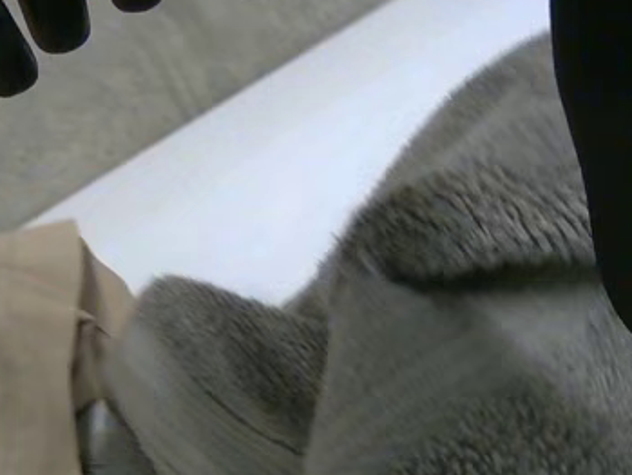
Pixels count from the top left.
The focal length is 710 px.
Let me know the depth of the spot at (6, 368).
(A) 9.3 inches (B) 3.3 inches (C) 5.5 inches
(A)
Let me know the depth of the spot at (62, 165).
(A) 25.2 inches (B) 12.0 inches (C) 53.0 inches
(A)
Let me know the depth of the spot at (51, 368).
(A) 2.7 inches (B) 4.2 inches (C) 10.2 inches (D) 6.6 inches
(C)
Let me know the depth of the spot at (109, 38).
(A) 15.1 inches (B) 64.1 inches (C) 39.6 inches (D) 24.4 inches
(D)
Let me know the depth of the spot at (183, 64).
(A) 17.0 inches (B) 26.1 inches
(B)
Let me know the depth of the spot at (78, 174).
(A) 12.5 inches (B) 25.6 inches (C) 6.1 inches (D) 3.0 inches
(B)
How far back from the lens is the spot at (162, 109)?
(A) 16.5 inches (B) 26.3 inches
(B)
